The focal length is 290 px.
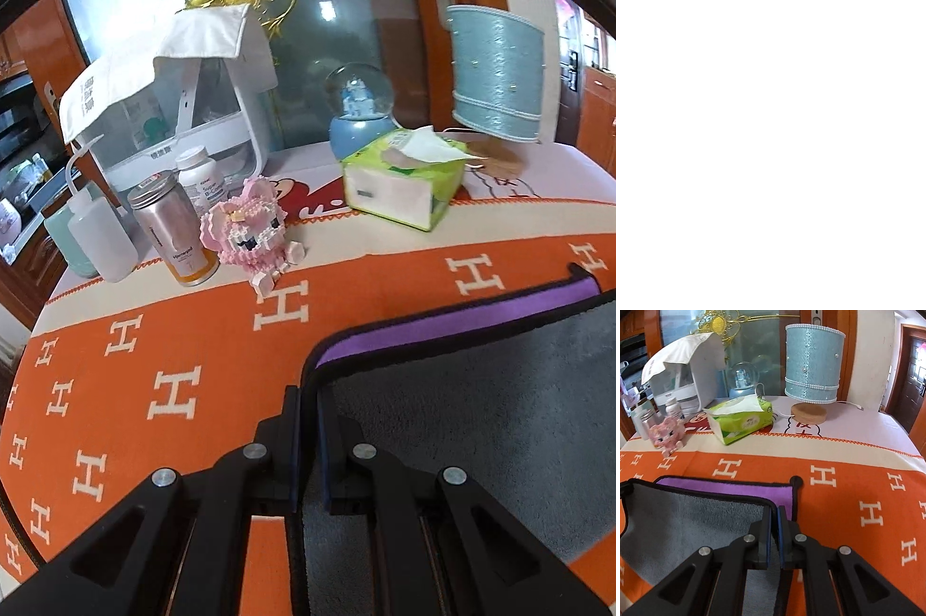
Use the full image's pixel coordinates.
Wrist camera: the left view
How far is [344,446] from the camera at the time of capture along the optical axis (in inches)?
3.20

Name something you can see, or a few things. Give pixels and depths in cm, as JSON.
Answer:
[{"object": "metal can", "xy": [174, 227], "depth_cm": 23.4}, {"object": "towel", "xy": [517, 398], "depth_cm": 13.8}]

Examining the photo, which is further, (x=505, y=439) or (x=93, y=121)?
(x=93, y=121)

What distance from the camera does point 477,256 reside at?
23.9cm

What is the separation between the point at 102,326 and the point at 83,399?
0.306ft

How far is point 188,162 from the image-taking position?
27.9cm

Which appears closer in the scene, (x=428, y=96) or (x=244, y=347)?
(x=244, y=347)

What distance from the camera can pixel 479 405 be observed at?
142 mm

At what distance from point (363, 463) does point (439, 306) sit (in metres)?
0.173

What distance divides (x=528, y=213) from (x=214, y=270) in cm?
37.3

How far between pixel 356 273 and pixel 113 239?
29.5 centimetres

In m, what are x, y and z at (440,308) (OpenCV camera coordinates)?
(0.100, -0.001, 0.204)

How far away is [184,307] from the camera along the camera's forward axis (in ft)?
0.878

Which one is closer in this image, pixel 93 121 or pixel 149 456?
pixel 149 456

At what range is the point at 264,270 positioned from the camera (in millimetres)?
256

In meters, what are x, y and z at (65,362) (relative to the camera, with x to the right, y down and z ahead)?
(-0.294, 0.063, 0.259)

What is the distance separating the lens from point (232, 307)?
0.837 ft

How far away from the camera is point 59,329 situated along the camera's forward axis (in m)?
0.301
